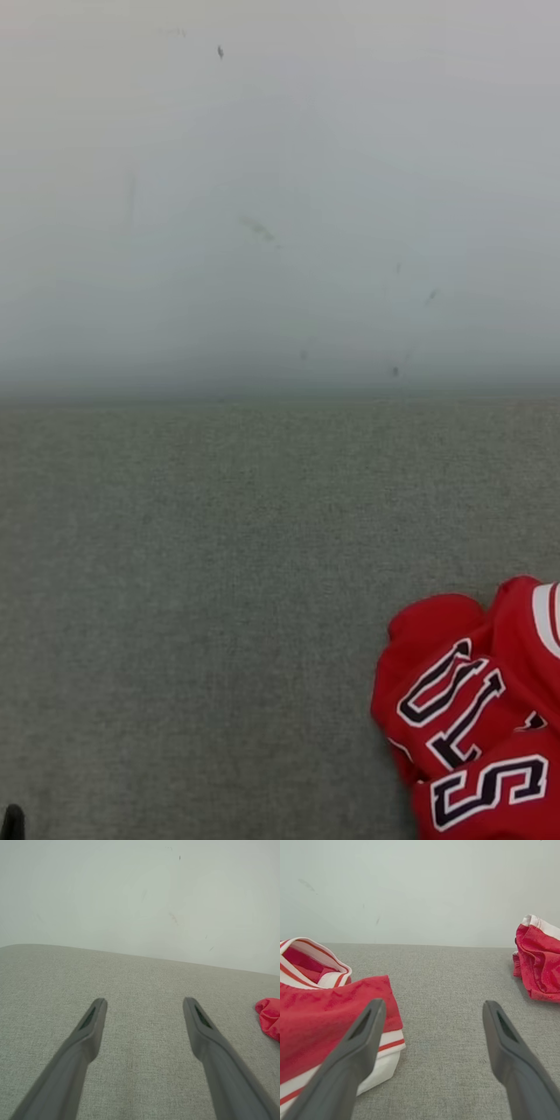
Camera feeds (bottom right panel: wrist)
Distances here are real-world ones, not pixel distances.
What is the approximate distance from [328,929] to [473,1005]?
1.643ft

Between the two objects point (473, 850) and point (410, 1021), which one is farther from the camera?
point (473, 850)

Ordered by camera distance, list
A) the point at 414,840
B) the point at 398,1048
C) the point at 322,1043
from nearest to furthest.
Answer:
1. the point at 322,1043
2. the point at 398,1048
3. the point at 414,840

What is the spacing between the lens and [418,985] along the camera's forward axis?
0.330 meters

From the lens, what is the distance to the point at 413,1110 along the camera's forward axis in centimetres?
19.2

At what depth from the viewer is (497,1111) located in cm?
18.9

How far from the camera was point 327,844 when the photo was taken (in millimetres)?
559

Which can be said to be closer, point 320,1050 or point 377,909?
point 320,1050

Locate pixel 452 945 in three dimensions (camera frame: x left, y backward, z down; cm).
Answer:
(-8.8, -66.9, -9.2)

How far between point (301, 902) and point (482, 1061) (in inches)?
23.26

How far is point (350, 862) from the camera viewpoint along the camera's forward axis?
0.577m

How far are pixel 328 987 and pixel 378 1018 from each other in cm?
15.3

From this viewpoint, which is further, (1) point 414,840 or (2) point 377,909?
(2) point 377,909

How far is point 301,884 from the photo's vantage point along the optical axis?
1.984ft

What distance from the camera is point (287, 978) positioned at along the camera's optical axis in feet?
0.595

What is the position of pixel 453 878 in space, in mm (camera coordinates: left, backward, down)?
(-80, -585, -242)

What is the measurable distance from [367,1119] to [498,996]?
0.200m

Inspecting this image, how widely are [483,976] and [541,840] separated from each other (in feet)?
1.324

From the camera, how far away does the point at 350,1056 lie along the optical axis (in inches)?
3.22

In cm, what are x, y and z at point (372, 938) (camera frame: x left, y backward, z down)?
(12.4, -66.6, -11.0)

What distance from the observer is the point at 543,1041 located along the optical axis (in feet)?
0.809

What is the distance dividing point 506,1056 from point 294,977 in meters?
0.160

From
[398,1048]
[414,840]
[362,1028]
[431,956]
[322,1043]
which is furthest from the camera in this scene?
[414,840]
